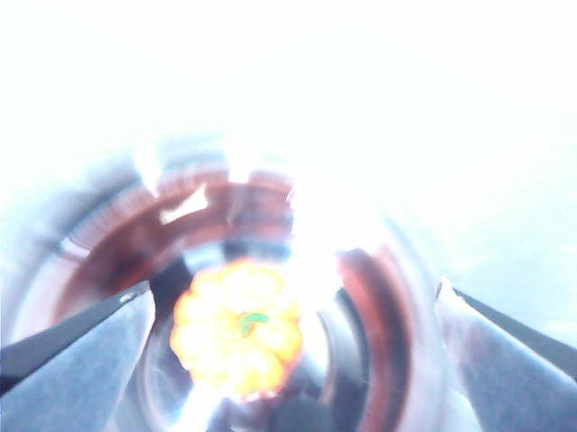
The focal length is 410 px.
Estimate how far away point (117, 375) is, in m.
0.107
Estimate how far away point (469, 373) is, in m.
0.111
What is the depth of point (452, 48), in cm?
48.7
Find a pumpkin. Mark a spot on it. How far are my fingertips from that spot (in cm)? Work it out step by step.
Where the fingertips would meet: at (295, 293), depth ≈ 13.4 cm
Pumpkin: at (235, 337), depth ≈ 24.5 cm
Forward = object depth - fingertip depth = 24.5 - 13.4 = 11.1 cm
Right of the fingertips ≈ -3.6 cm
Down from the fingertips ≈ 4.8 cm
Straight-line distance = sqrt(forward^2 + right^2 + down^2) = sqrt(11.1^2 + (-3.6)^2 + 4.8^2) = 12.6 cm
